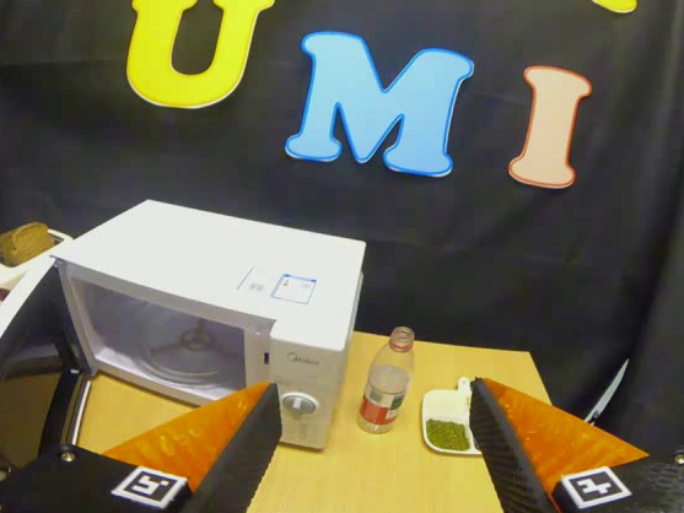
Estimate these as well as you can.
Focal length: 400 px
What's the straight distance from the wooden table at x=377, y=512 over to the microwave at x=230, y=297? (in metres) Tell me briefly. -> Roughly 0.370m in a straight line.
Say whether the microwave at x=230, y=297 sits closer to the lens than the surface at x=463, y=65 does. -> yes
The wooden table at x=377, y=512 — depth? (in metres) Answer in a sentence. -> The depth is 0.417m.
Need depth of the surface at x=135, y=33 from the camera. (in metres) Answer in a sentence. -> I'd say 0.622m.
